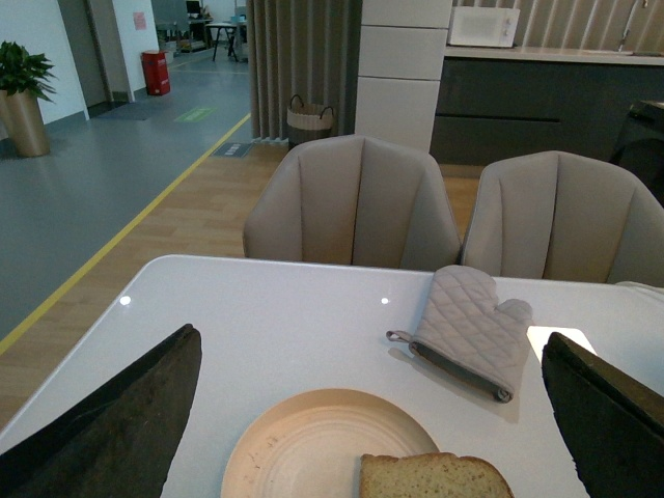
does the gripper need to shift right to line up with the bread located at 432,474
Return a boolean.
True
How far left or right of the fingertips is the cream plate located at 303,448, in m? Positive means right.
-0.039
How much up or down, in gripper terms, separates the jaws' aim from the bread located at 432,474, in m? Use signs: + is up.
-0.302
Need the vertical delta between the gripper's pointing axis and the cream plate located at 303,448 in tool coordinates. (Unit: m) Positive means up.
-0.340
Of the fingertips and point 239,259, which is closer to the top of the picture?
Point 239,259
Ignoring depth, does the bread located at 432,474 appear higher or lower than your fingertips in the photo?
Lower
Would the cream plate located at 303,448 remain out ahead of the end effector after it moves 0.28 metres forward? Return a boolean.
False
